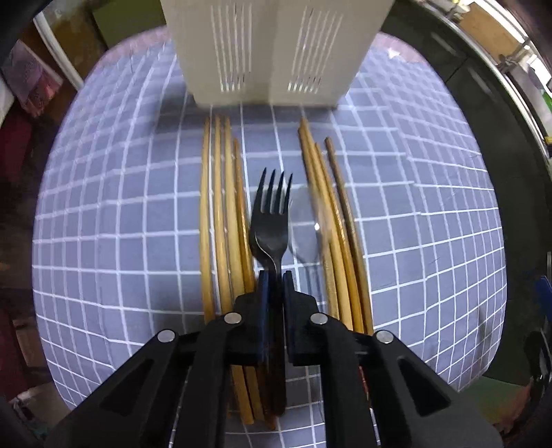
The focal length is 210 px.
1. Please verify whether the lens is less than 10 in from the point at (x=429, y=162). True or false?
true
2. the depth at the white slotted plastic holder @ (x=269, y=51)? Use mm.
99 mm
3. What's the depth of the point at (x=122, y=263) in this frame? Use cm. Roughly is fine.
13 cm
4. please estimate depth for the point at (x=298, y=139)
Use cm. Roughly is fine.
16 cm
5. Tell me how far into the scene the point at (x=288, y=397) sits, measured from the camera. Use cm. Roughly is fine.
12 cm
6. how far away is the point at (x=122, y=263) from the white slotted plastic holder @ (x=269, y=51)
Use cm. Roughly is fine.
18 cm
